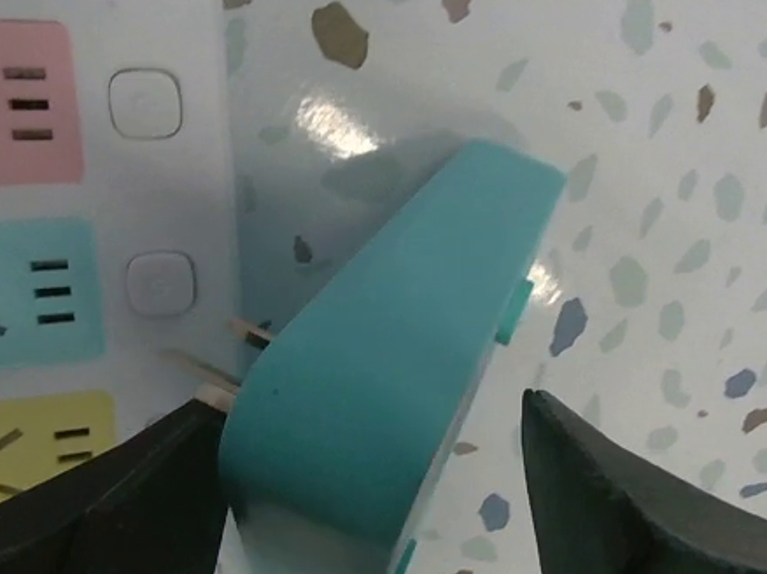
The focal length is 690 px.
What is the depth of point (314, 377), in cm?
10.1
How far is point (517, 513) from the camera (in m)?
0.253
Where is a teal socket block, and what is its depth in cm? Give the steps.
Pixel: (13, 284)
Opposite edges: (8, 222), (21, 364)
Apparent size = √((21 − 8)² + (364 − 222)²) = 143 px
True size ≈ 3.3 cm
Depth = focal length × true size ÷ apparent size = 690 × 3.3 ÷ 143 = 15.9 cm
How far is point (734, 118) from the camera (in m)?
0.243
